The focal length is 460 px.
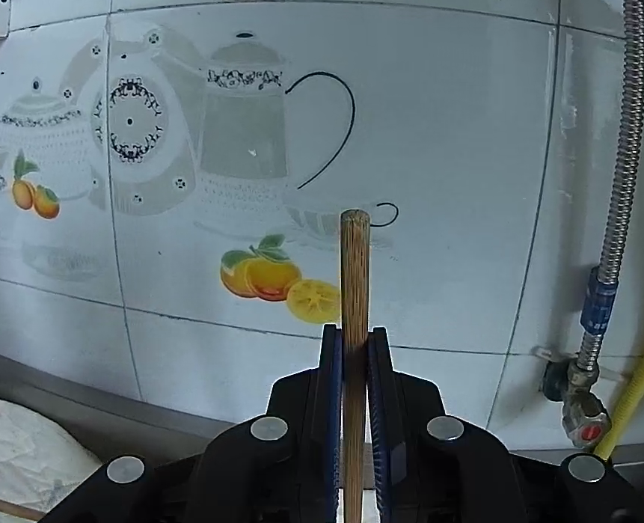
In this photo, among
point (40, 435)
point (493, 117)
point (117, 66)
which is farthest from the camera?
point (40, 435)

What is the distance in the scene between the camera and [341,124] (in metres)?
0.301

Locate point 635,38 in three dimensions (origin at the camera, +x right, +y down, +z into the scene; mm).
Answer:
(182, -127, 198)

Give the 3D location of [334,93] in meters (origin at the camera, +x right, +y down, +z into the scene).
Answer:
(0.008, -0.112, 0.294)

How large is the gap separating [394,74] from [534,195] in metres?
0.129

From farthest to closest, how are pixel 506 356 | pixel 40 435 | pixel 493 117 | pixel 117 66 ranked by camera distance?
pixel 40 435
pixel 506 356
pixel 117 66
pixel 493 117

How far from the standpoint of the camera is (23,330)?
1.422 ft

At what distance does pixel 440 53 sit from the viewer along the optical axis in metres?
0.272

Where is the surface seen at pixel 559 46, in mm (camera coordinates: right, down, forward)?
(159, -143, 255)

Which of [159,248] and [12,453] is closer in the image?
[159,248]

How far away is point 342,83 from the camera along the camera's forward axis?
290 millimetres

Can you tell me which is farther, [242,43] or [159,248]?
[159,248]

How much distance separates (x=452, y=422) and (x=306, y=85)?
0.262 meters

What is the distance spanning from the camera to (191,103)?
312mm

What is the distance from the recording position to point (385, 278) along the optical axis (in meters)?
0.337

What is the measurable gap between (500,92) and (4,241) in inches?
18.53

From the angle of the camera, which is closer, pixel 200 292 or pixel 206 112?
pixel 206 112

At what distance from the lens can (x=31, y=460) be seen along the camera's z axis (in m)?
0.438

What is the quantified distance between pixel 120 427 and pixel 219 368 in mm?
138

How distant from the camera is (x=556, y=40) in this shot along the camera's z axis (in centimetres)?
25.4

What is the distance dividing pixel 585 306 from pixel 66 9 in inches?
18.53

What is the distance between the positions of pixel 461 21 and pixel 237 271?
0.806 ft

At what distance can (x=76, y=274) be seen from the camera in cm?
38.7
